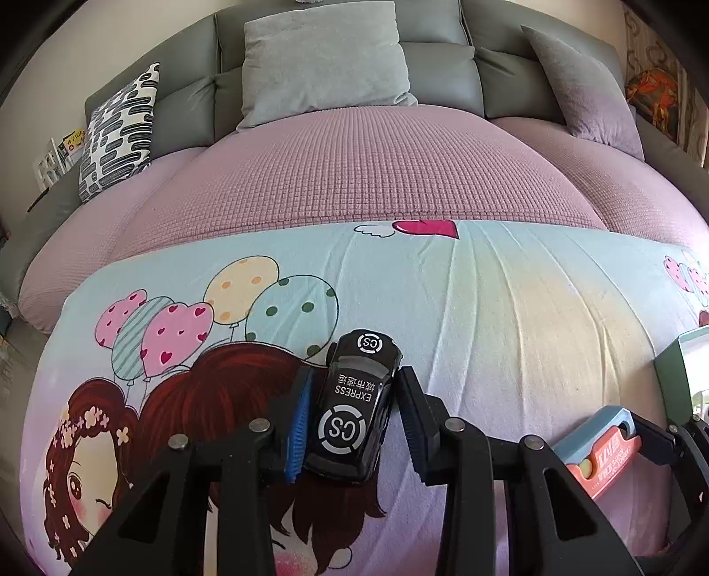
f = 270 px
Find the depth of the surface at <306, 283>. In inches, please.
6.8
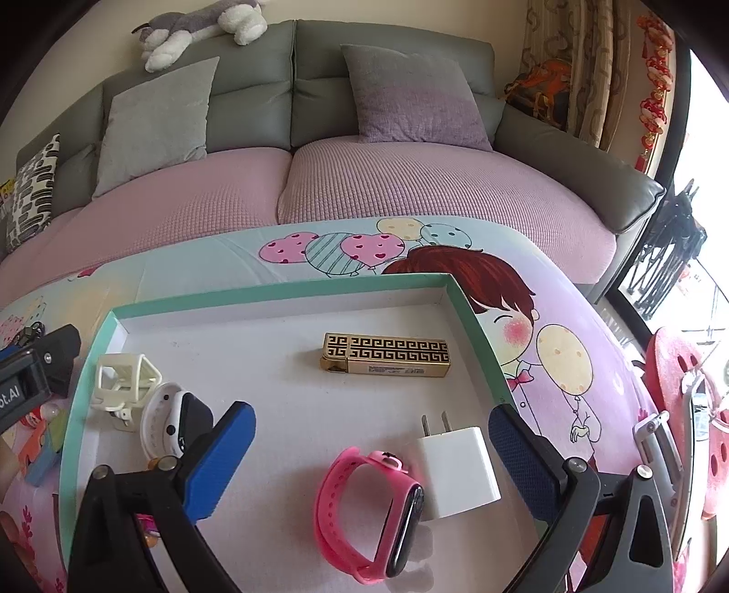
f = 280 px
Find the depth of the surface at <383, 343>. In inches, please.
7.0
